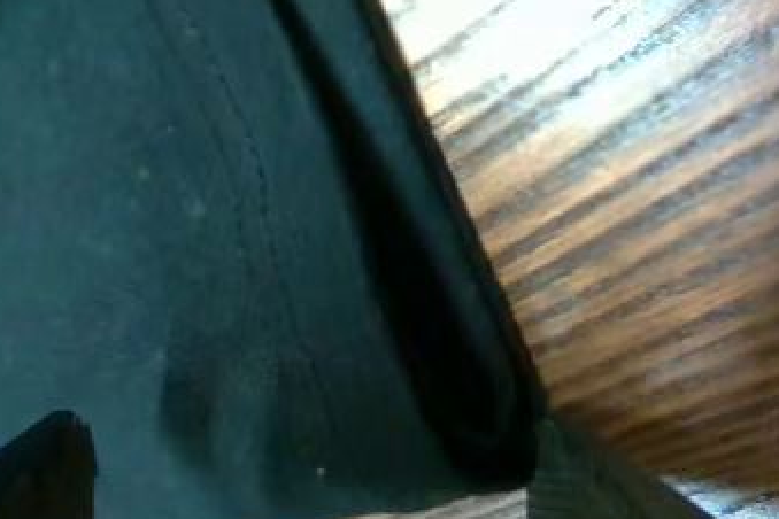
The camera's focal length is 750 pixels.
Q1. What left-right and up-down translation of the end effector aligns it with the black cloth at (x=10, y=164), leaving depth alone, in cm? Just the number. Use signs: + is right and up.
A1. (-5.1, 2.1)

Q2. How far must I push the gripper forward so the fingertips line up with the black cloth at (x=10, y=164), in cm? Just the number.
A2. 4.5

